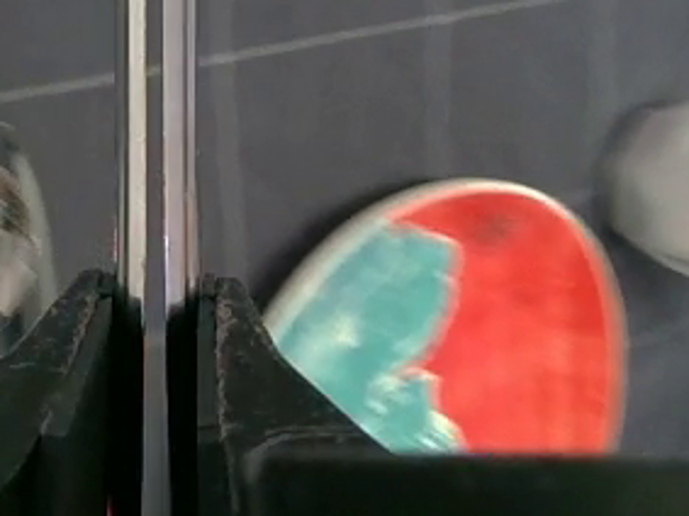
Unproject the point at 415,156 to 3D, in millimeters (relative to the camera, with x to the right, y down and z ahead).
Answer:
(26, -39, 372)

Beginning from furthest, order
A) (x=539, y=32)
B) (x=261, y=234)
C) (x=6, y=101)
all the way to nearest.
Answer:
(x=539, y=32) → (x=261, y=234) → (x=6, y=101)

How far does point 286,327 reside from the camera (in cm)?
32.7

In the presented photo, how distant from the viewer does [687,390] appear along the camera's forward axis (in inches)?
21.15

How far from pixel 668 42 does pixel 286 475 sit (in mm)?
458

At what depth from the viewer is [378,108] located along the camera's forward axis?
0.354 m

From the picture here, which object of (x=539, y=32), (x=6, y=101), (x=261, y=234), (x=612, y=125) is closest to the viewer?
(x=6, y=101)

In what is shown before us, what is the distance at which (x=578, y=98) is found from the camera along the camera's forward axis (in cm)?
42.6

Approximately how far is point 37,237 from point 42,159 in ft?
0.078

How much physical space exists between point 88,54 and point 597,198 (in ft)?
0.854

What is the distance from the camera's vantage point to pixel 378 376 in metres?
0.378

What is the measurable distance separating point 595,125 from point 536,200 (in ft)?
0.239

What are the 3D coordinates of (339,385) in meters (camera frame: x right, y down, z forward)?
(-0.003, 0.047, 0.365)

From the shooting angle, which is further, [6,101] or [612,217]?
[612,217]

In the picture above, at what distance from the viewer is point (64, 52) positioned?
269mm

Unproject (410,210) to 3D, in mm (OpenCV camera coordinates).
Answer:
(22, -17, 347)

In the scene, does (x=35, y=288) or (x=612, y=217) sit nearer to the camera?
(x=35, y=288)

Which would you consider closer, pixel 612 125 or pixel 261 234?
pixel 261 234

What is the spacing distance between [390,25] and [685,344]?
26.7cm

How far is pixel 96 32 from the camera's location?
274 mm

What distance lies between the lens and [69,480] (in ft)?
0.285

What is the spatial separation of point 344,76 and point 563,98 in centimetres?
12.2

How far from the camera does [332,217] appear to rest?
353 mm
